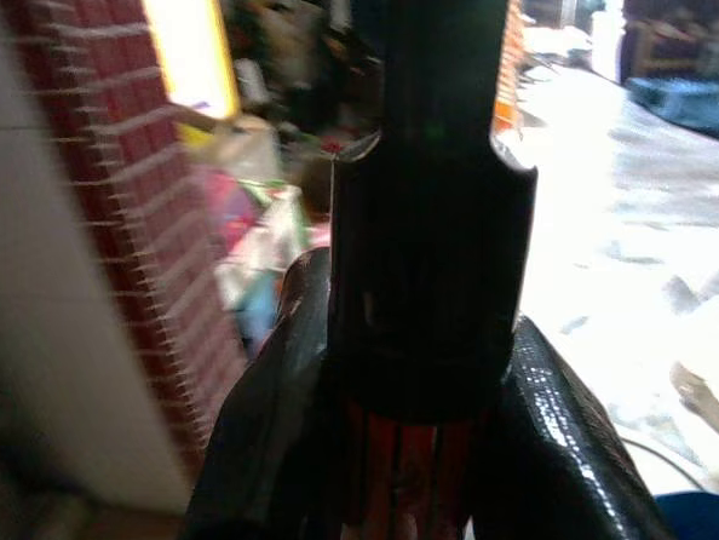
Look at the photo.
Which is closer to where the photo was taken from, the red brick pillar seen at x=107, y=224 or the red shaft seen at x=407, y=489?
Of the red brick pillar seen at x=107, y=224 and the red shaft seen at x=407, y=489, nearest the camera position is the red shaft.
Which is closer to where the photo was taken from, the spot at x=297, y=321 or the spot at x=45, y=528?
Of the spot at x=297, y=321 and the spot at x=45, y=528, nearest the camera position is the spot at x=297, y=321.
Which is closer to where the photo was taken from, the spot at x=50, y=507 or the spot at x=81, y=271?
Of the spot at x=50, y=507 and the spot at x=81, y=271, nearest the camera position is the spot at x=81, y=271.
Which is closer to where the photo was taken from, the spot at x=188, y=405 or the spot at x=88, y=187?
Of the spot at x=188, y=405 and the spot at x=88, y=187, nearest the camera position is the spot at x=88, y=187.
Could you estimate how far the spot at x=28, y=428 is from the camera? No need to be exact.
The distance from the camera to the spot at x=28, y=428 comes out to 84 centimeters.
